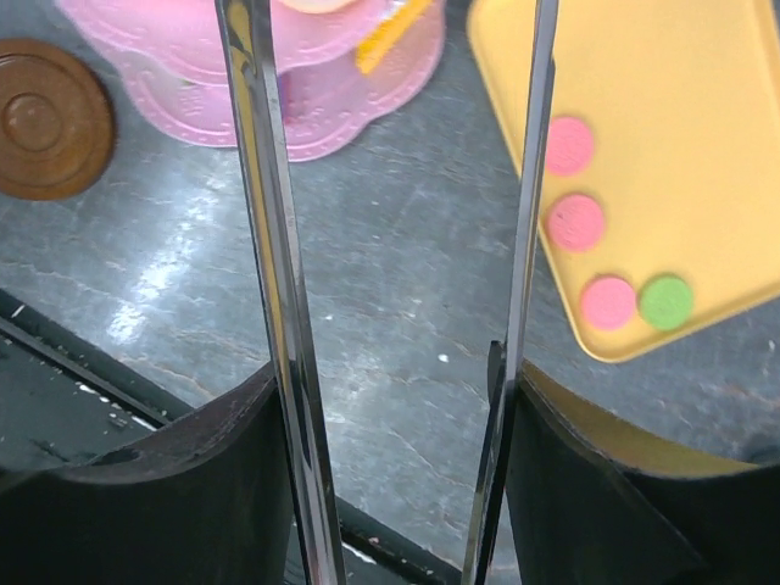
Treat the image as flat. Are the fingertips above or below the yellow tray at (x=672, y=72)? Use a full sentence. The fingertips appear below the yellow tray at (x=672, y=72) in the image.
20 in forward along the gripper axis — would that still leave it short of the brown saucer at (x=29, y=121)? no
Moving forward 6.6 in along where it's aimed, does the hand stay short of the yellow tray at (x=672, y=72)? yes
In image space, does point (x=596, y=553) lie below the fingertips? Yes.
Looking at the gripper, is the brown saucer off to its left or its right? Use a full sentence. From the hand's current position, the brown saucer is to the left.
